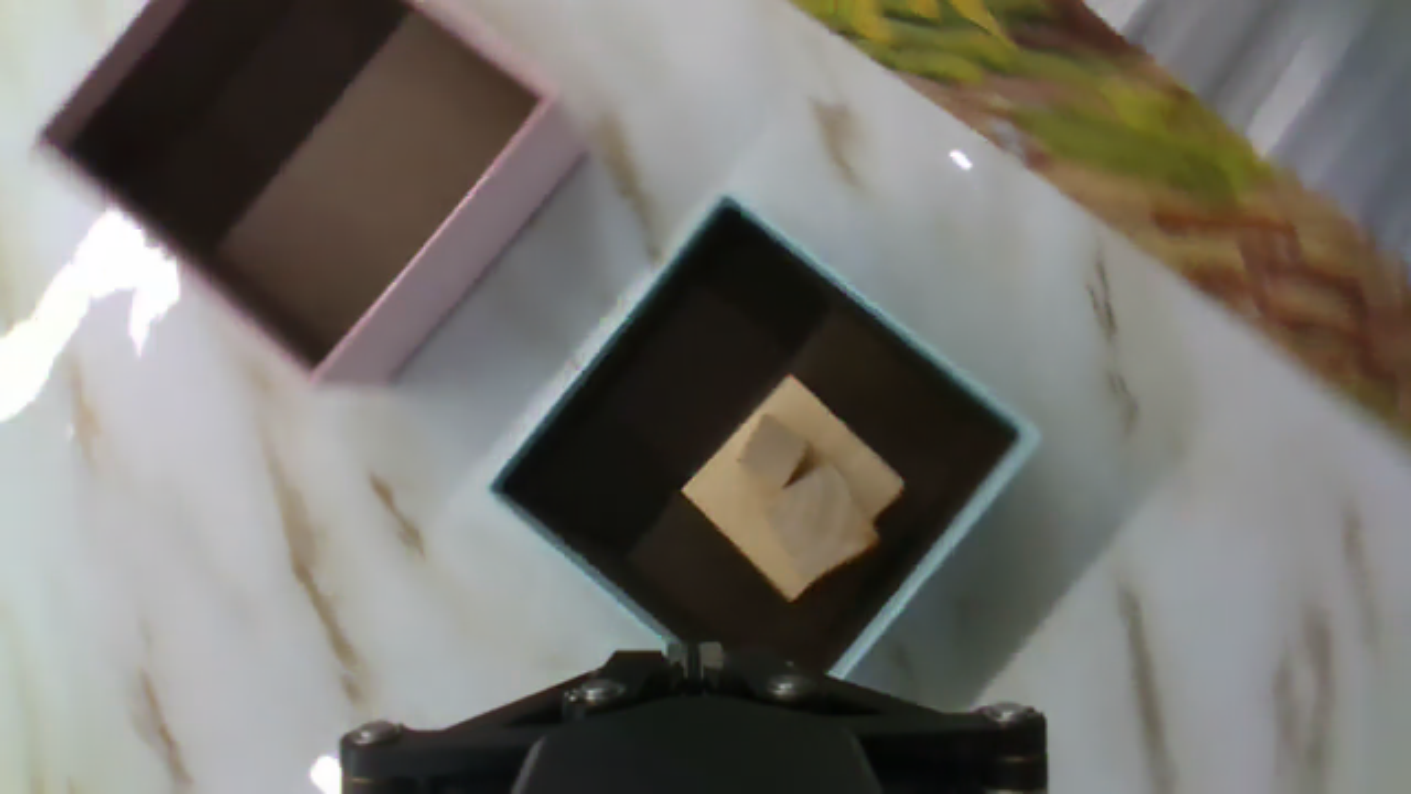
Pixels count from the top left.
**I'd like to know the width of the small pale wooden block @ <772, 455>.**
My estimate is 0.019 metres.

**At what distance from the camera does the small square pink-walled box appear?**
Roughly 0.438 metres from the viewpoint.

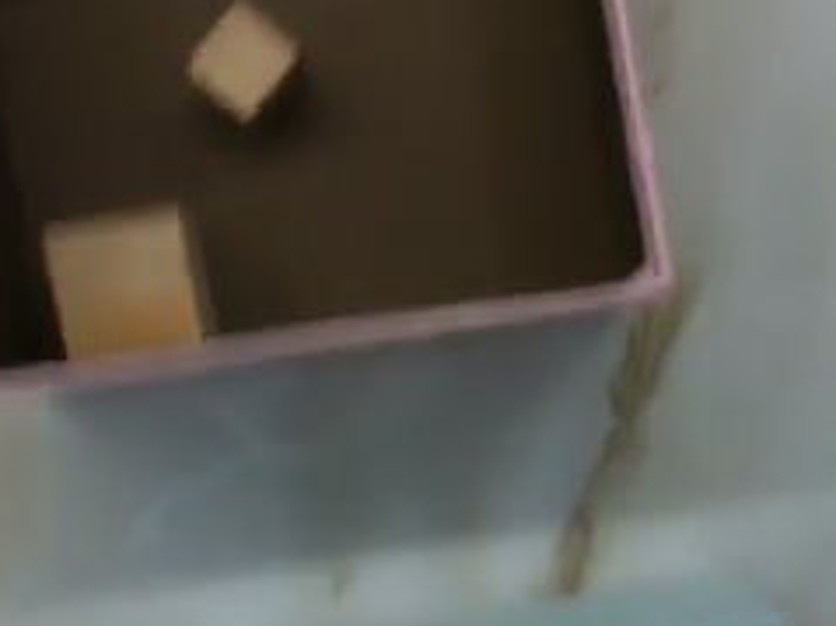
**At what distance from the camera does the small pale wooden block @ <124, 257> appear?**
Roughly 0.347 metres from the viewpoint.

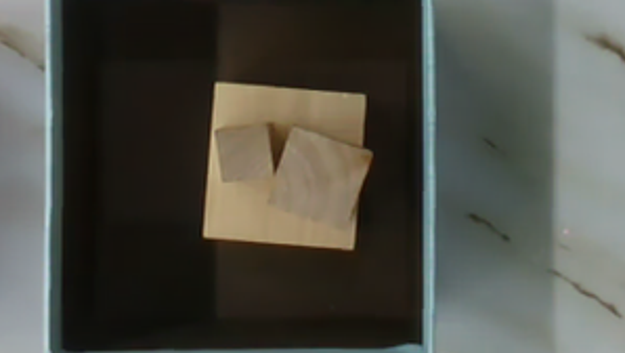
**At what distance from the camera does the small pale wooden block @ <240, 139> appear?**
Roughly 0.347 metres from the viewpoint.

